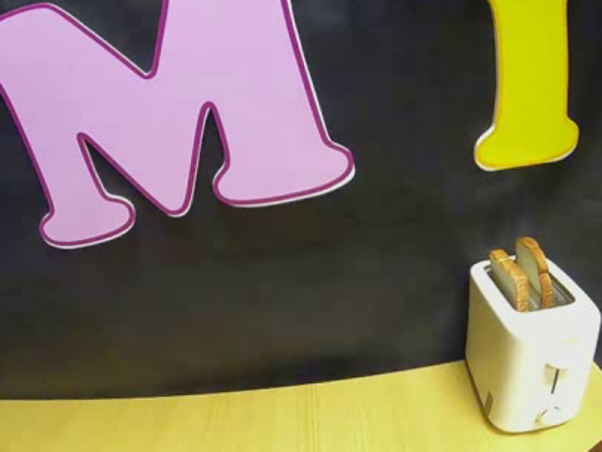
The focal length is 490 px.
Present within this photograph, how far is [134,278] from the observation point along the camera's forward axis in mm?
561

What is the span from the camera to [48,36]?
1.296 ft

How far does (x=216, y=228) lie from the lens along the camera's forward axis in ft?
1.790

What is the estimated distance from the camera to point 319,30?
46.0 cm

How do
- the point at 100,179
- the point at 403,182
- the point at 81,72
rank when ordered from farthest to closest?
the point at 403,182, the point at 100,179, the point at 81,72

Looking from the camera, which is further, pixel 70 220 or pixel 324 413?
pixel 324 413

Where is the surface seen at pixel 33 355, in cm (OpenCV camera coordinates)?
(-39.1, 22.4, 60.8)

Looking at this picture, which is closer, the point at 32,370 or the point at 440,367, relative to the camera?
the point at 32,370

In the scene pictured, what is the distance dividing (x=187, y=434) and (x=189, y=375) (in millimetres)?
104

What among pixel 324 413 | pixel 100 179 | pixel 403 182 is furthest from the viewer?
pixel 324 413

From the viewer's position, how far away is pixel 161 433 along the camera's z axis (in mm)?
636

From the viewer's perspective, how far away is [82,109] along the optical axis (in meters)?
0.439

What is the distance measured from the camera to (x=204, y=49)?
44.1 centimetres

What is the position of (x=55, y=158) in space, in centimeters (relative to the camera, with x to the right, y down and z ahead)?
(-25.5, -8.7, 45.7)

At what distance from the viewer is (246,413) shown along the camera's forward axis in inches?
26.40

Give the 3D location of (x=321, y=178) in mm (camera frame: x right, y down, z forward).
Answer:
(24, -59, 536)

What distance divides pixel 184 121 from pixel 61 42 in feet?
0.510

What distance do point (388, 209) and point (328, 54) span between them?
215 millimetres

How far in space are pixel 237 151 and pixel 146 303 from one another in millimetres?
258

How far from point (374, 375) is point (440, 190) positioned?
1.128 ft

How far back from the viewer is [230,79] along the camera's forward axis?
0.461 m

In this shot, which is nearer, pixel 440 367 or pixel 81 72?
pixel 81 72

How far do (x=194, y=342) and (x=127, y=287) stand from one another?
0.142 metres
